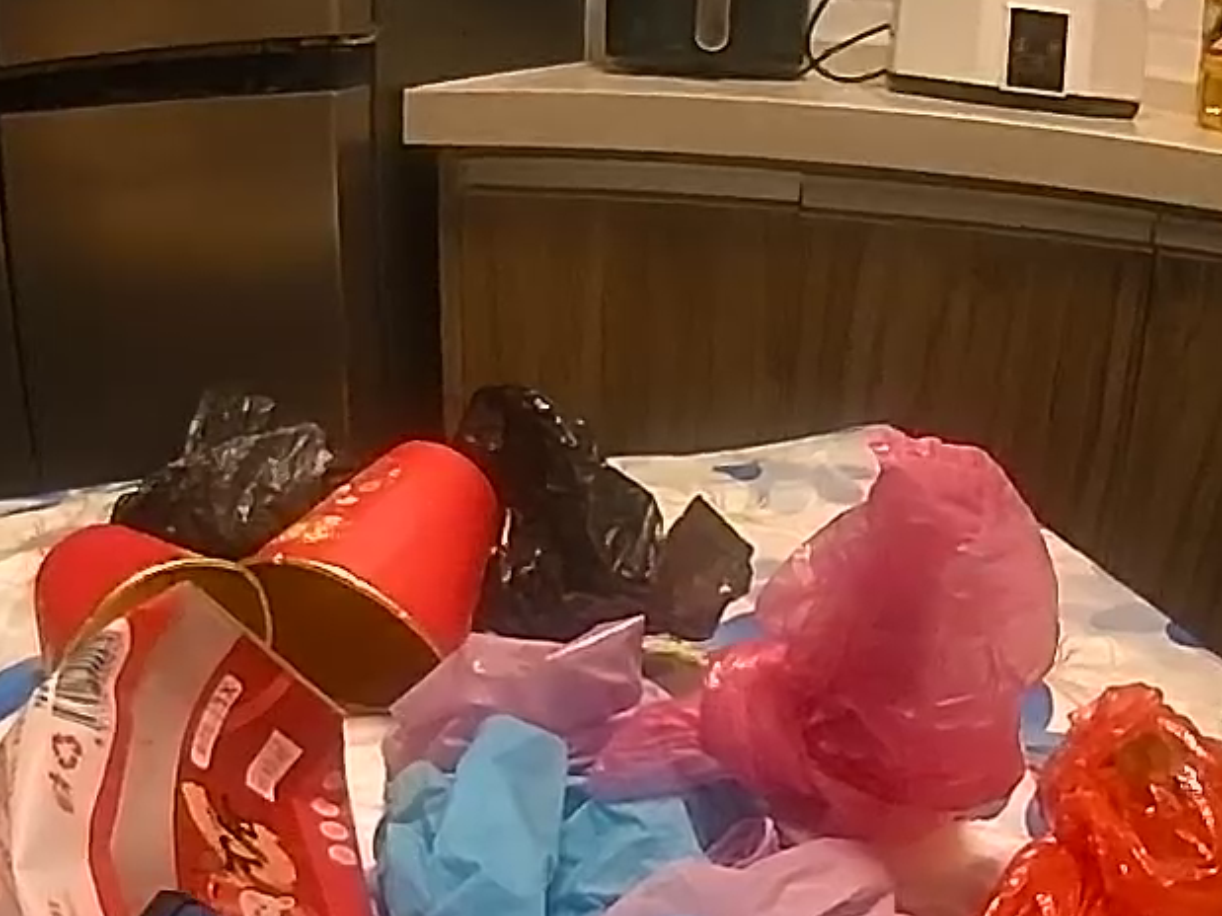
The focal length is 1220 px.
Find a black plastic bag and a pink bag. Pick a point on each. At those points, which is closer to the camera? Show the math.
Black plastic bag: pixel (247, 468), depth ≈ 42.9 cm
Pink bag: pixel (873, 699), depth ≈ 28.8 cm
Depths: 28.8 < 42.9
Closer: pink bag
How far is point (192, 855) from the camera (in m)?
0.248
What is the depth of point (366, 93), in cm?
91.1
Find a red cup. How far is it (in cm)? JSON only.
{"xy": [380, 575], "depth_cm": 36.8}
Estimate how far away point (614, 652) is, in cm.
31.1
